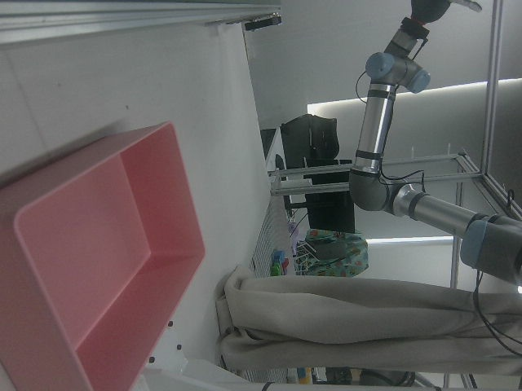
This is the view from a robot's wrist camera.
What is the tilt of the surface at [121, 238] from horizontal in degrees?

0 degrees

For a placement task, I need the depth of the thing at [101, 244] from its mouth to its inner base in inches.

4 inches

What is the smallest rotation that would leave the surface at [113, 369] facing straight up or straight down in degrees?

89 degrees

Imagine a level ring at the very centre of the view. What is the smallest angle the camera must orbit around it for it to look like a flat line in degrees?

13 degrees

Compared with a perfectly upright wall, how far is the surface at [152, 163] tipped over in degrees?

1 degree

